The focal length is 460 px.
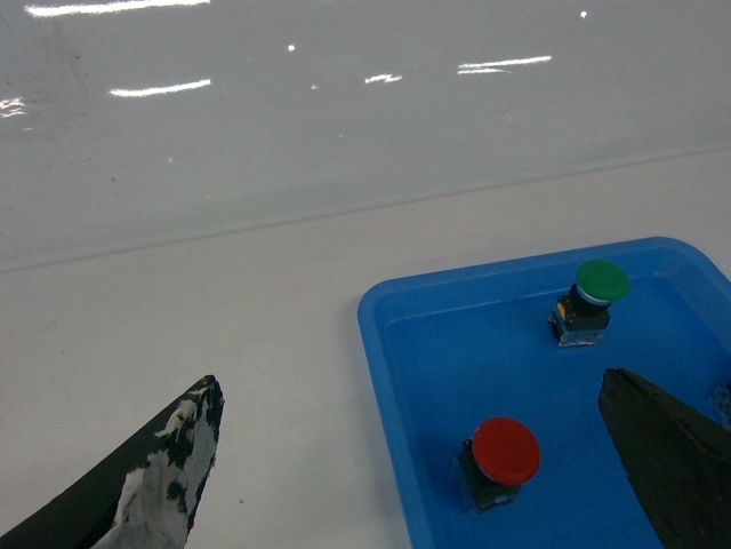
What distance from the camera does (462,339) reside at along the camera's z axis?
0.401 m

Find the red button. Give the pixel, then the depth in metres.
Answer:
(505, 452), 0.263 metres

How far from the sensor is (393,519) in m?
0.311

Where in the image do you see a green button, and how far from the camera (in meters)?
(600, 283), 0.346 meters

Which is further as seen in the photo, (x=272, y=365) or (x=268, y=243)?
(x=268, y=243)

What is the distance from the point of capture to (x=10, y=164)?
0.428 metres

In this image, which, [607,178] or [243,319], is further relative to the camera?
[607,178]

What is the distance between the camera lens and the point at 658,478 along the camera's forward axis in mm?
84

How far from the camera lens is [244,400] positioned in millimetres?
369

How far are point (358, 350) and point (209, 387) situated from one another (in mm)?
308

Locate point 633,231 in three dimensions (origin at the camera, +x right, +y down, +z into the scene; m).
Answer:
(0.276, -0.060, 0.495)

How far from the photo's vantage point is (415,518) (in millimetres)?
281

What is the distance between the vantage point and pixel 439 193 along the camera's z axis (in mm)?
546

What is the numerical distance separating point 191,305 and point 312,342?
12.6 cm

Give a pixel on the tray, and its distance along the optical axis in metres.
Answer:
(457, 366), 0.383 metres

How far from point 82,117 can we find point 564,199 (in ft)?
1.652

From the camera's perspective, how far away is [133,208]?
476 millimetres

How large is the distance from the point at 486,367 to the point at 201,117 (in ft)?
1.169

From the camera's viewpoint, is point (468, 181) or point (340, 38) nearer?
point (340, 38)

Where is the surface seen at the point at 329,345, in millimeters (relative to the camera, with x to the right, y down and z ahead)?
(-41, 51, 400)
